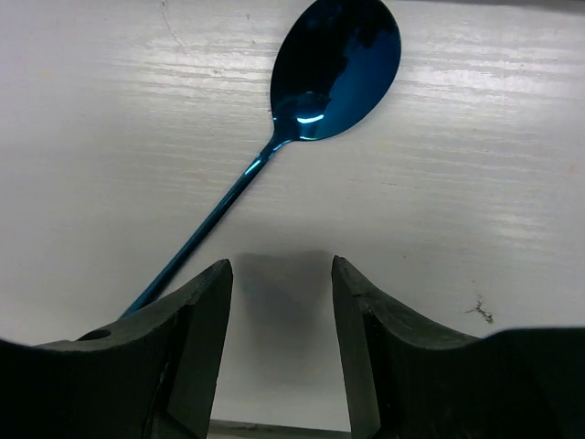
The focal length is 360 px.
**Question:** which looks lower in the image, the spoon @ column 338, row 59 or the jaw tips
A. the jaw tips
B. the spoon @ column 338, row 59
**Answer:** A

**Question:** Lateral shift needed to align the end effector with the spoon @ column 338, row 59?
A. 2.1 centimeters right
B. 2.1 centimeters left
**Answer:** A

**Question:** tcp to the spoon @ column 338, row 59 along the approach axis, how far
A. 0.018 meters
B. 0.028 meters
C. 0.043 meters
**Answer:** C

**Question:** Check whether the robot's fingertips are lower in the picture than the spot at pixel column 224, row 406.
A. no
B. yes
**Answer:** A

